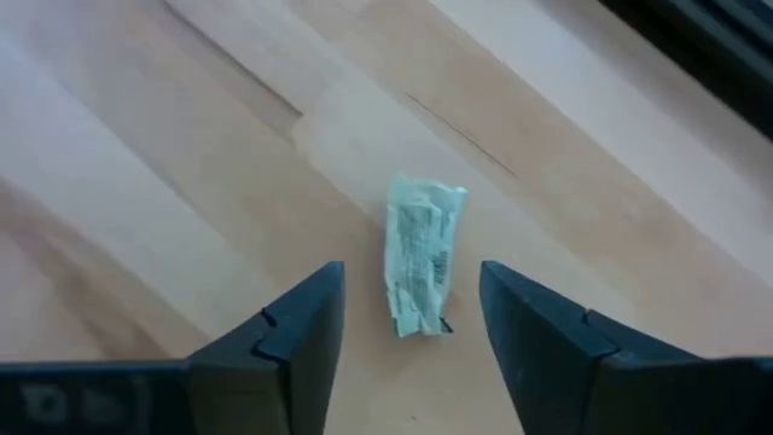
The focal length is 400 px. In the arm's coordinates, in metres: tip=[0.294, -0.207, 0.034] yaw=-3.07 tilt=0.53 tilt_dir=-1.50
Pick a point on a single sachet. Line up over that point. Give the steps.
Single sachet: pixel (423, 253)
Spot straight below the gripper: (412, 283)
Offset right in the image ~ 0.004 m
Offset up in the image ~ 0.012 m
Image right, in the arm's axes = (cos(yaw), sin(yaw)) = (cos(-3.07), sin(-3.07)) = (-0.997, -0.072)
Image up, in the arm's axes = (-sin(yaw), cos(yaw)) = (0.072, -0.997)
Move = offset right * image right + offset up * image up = 0.004 * (-0.997, -0.072) + 0.012 * (0.072, -0.997) = (-0.003, -0.012) m
Target = tip + move = (0.294, -0.207) + (-0.003, -0.012) = (0.291, -0.219) m
Length of the move = sqrt((-0.003)**2 + (-0.012)**2) = 0.012 m
Lined up before moving (within 0.02 m)? 0.012 < 0.02, so yes
